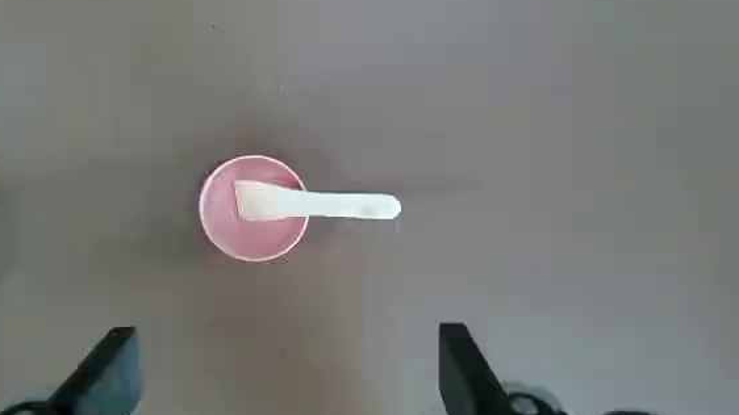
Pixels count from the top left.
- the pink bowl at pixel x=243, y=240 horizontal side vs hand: left
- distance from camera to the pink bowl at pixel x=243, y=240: 0.581 metres
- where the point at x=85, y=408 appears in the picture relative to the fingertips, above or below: below
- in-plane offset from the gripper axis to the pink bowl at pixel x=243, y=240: left by 0.081 metres, down by 0.097 metres
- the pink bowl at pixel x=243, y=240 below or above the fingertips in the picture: above
